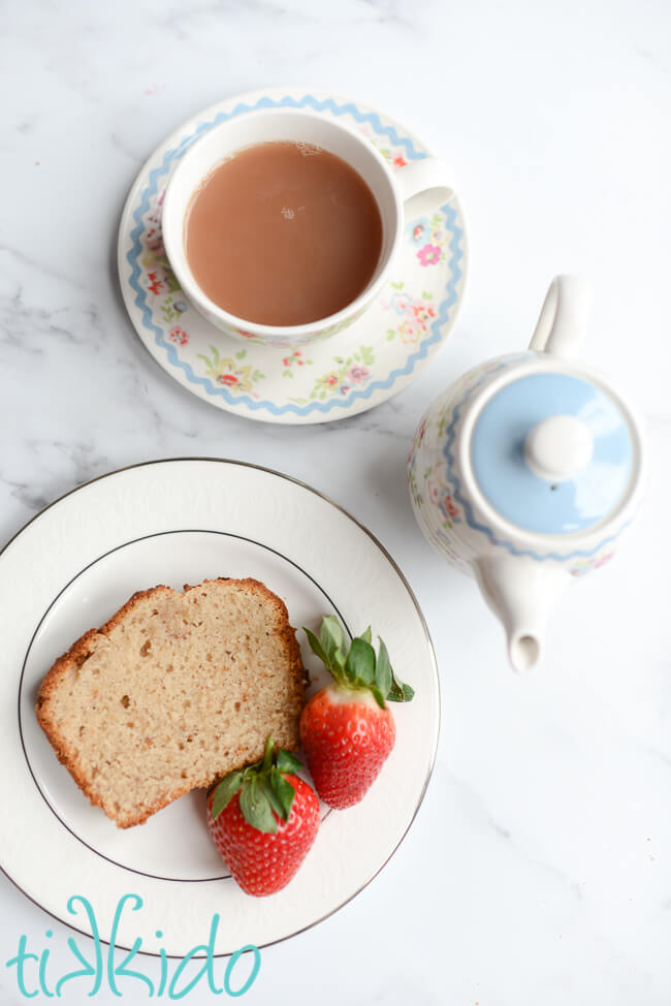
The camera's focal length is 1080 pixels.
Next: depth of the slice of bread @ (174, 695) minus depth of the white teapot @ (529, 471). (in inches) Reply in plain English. The slice of bread @ (174, 695) is more remote from the camera than the white teapot @ (529, 471) by 3.9 inches.
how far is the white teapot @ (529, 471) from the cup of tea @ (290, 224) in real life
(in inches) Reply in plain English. Straight-line distance, the cup of tea @ (290, 224) to the white teapot @ (529, 471): 6.2 inches.
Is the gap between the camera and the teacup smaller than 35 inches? yes
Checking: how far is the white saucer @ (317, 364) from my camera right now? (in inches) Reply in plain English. The picture puts the white saucer @ (317, 364) at a depth of 19.5 inches.
